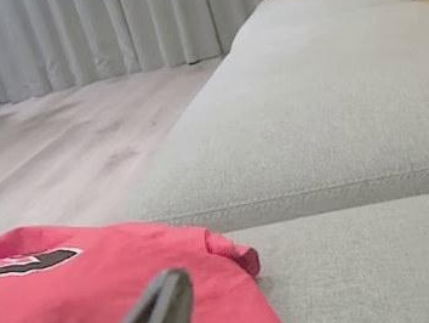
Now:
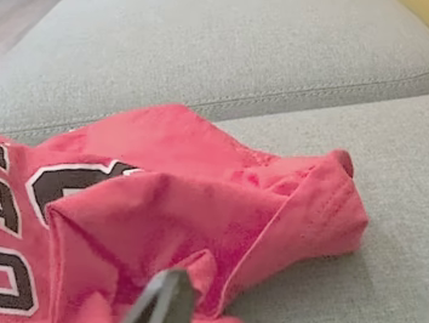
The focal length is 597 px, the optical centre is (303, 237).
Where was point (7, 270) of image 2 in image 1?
moved
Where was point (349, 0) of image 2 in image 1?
out of view
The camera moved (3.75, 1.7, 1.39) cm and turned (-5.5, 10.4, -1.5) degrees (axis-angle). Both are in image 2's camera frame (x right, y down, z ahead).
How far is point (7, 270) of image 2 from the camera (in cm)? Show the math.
Same point in image 1: it moved, so can't triangulate
Depth ≈ 20.3 cm
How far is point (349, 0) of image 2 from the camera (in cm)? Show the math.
Same point in image 1: out of view, so can't triangulate
Depth ≈ 74.4 cm
